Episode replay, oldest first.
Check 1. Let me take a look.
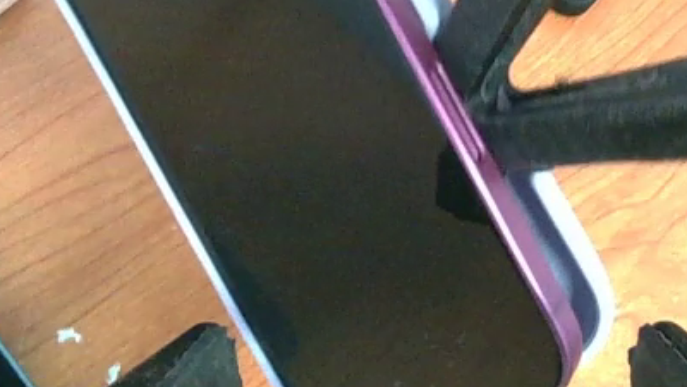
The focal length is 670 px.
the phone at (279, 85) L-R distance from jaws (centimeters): 2.8 to the left
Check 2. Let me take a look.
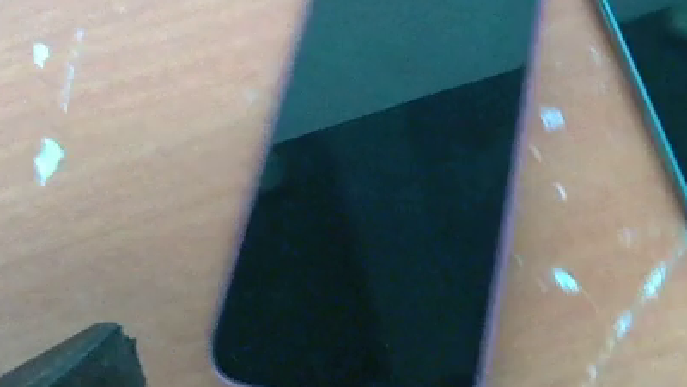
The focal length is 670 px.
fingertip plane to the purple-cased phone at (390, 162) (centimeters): 9.2
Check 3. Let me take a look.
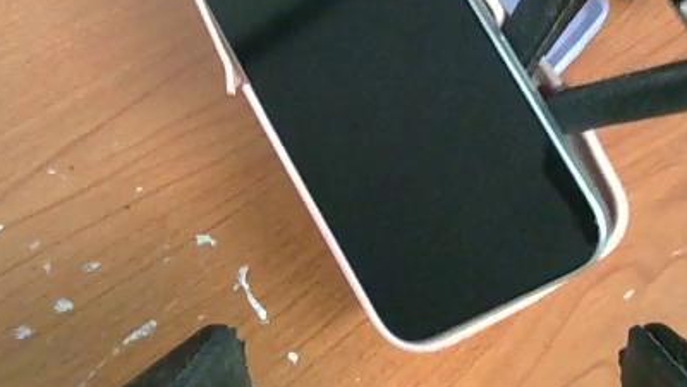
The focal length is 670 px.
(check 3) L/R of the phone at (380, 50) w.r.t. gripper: left
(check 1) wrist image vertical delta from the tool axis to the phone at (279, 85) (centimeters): 2.6 up
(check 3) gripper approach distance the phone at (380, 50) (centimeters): 9.4
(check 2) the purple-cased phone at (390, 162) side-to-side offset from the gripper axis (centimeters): 1.2 to the left
